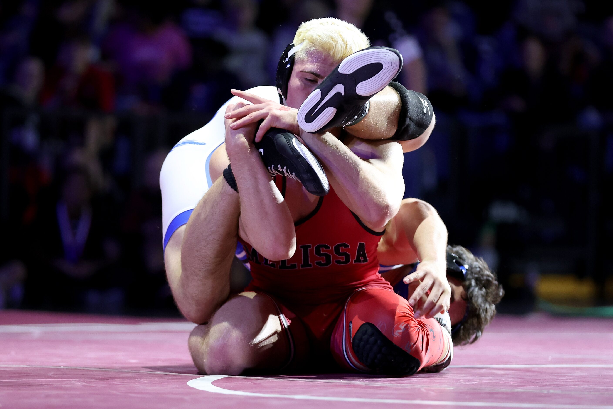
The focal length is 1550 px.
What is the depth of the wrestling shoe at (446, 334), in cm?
459.8
